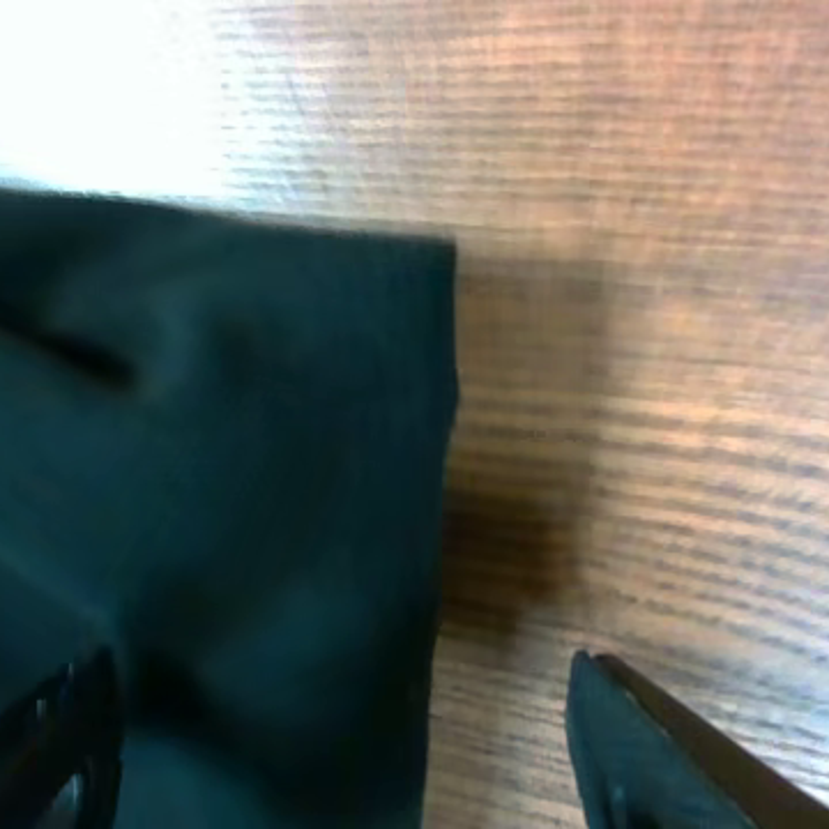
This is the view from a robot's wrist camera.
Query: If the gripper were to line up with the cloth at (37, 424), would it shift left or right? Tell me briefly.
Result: Left, no doubt.
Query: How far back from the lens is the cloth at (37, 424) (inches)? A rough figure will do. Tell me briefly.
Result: 4 inches.
